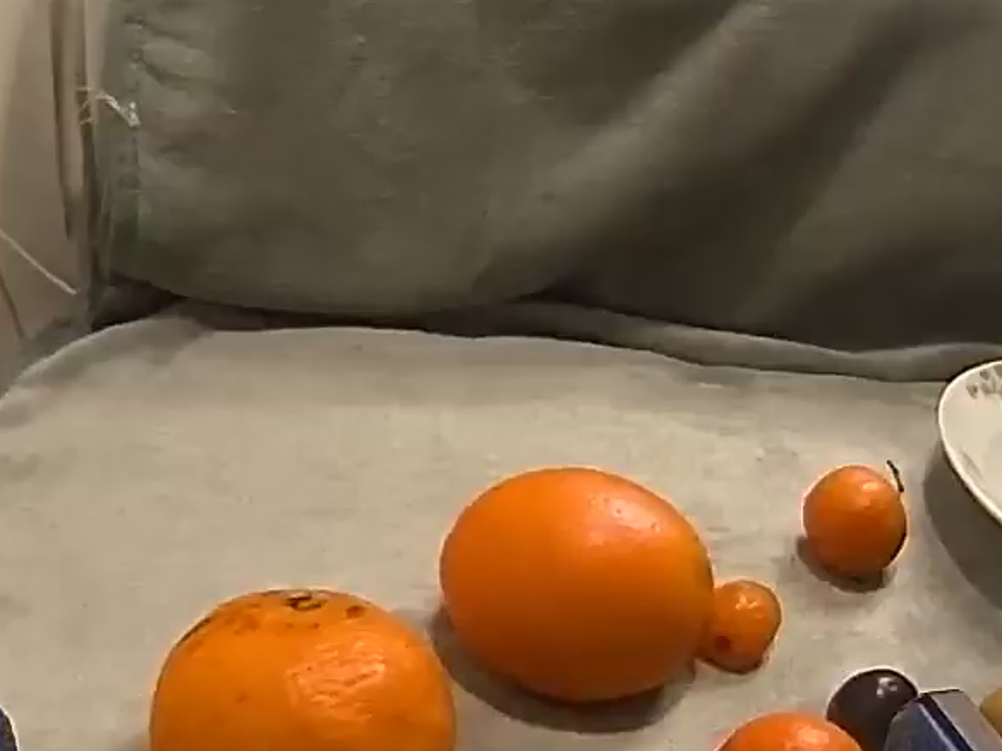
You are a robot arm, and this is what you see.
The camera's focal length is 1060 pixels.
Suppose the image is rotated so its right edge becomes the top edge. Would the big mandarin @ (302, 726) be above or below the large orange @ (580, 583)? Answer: Below
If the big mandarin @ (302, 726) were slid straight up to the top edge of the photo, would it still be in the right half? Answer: No
